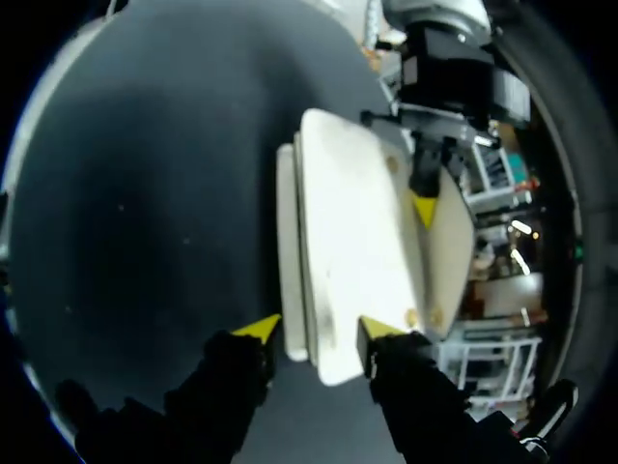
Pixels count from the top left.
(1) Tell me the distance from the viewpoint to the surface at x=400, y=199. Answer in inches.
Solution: 7.3 inches
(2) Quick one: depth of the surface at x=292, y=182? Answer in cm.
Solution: 15.3 centimeters
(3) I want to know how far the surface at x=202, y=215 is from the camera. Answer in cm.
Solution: 12.7 centimeters
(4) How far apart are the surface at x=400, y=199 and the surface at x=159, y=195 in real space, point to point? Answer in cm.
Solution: 20.2 centimeters
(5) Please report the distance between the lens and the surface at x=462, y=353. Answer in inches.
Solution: 91.5 inches
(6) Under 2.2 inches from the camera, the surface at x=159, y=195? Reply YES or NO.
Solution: NO
